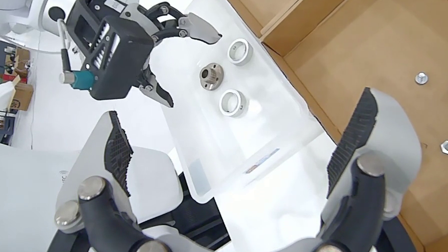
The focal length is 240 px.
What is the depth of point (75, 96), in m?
2.685
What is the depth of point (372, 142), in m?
0.078
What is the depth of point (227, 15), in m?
0.477
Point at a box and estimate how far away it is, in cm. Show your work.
Pixel: (23, 92)
Edge pixels: (19, 110), (25, 83)
Size in pixels = √((25 - 19)² + (110 - 83)²) = 28 px
Real size ≈ 42.0 cm
Depth = focal length × real size / size in pixels = 240 × 42.0 / 28 = 360.0 cm
